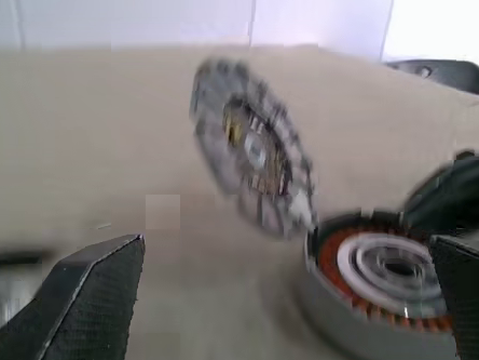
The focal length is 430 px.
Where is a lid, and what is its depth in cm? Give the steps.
Position in the image: (250, 146)
Opposite edges: (211, 60), (292, 236)
Span in the image = √((292 − 211)² + (236 − 60)²) = 194 px
Real span ≈ 7.8 cm
Depth = focal length × real span / span in the image = 430 × 7.8 / 194 = 17.3 cm
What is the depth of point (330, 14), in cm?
83.5
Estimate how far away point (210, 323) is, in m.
0.175
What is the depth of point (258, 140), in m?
0.181
